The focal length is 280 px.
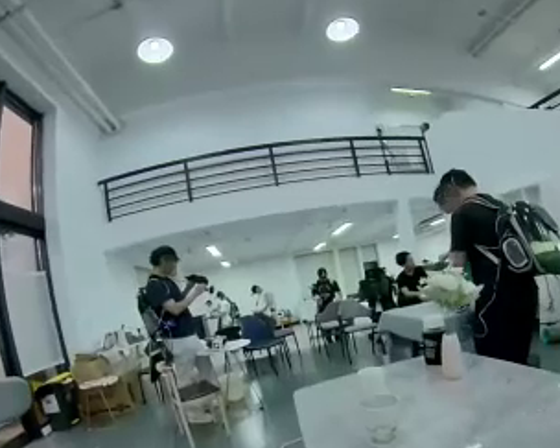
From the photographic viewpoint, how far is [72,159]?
3993 mm

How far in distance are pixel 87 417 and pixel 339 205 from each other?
487.4 centimetres

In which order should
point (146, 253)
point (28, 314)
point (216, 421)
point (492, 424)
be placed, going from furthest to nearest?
point (146, 253) → point (28, 314) → point (216, 421) → point (492, 424)

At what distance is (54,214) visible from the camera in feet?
11.003

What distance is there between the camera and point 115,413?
2445 millimetres

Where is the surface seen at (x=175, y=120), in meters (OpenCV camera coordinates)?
(-1.896, -1.996, 5.274)

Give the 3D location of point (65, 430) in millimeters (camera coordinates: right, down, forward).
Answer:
(-2549, 2109, 2102)

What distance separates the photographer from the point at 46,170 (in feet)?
11.477

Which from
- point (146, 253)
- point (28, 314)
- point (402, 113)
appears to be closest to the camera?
point (28, 314)

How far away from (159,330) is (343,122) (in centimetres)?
499.5

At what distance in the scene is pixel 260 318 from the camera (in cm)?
355.9

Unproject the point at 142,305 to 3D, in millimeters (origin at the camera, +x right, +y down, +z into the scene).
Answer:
(-1163, 618, 2136)

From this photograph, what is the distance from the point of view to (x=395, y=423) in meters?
0.396

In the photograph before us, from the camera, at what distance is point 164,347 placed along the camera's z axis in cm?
208.4

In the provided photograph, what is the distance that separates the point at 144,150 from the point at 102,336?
335.0 cm

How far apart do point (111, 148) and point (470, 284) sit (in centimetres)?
595.4

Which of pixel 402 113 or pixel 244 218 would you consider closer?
pixel 244 218

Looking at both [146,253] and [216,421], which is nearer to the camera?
[216,421]

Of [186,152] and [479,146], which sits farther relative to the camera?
[186,152]

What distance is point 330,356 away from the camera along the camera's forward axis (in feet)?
11.705

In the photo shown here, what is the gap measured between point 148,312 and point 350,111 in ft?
17.138

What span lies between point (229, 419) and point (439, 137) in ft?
18.333

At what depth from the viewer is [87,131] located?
4.589 m
